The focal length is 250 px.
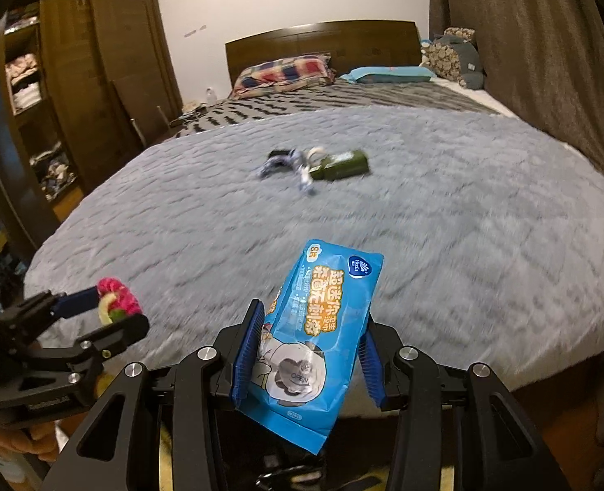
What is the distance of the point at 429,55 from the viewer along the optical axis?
4.030ft

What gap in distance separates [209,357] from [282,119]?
0.728 metres

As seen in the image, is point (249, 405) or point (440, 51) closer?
point (249, 405)

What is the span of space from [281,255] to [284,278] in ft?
0.087

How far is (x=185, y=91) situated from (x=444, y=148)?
2225mm

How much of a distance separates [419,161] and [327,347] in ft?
1.123

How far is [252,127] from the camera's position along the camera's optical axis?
0.673 meters

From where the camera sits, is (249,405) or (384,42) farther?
(384,42)

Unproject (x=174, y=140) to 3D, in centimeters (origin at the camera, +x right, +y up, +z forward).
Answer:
(-45.8, 37.4, 77.2)

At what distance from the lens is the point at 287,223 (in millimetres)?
271

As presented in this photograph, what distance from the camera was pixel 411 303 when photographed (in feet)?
0.593

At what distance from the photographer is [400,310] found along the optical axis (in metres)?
0.180

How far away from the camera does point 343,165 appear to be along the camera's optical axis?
31.9 cm

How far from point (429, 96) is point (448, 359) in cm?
111.3

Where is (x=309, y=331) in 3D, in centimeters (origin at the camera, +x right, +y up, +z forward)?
(0.3, -3.3, 9.4)

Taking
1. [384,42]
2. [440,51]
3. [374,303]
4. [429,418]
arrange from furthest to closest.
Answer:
[384,42] > [440,51] > [374,303] > [429,418]

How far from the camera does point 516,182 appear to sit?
270 millimetres

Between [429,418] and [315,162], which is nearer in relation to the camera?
[429,418]

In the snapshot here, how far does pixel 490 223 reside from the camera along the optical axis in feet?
0.703

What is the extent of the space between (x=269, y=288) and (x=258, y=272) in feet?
0.072

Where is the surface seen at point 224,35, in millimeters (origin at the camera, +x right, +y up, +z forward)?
(-618, 1650, 1415)

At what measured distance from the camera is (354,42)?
1352mm

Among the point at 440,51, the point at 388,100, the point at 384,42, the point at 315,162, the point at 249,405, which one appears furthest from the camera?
the point at 384,42
